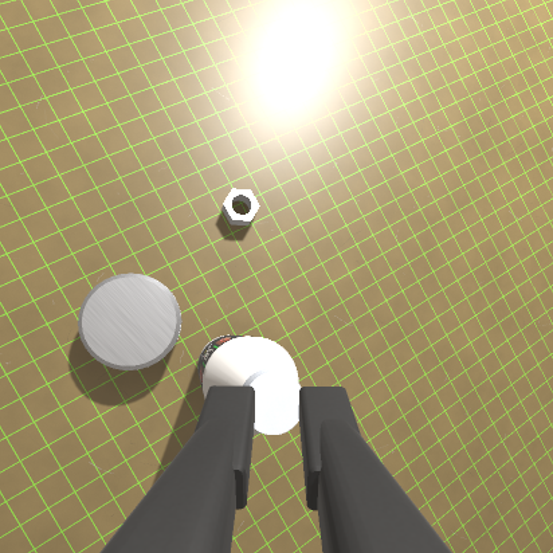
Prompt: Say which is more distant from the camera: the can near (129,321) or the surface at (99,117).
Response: the surface at (99,117)

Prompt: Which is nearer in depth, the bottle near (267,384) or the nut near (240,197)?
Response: the bottle

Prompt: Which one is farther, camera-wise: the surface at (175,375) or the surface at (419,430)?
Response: the surface at (419,430)

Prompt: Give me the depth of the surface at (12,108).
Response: ~339 millimeters

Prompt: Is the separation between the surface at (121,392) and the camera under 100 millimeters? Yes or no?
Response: no

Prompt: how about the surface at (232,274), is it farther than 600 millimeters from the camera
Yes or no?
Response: no

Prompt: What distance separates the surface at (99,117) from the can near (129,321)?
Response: ~208 millimeters

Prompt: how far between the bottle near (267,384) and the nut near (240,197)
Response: ~247 millimeters

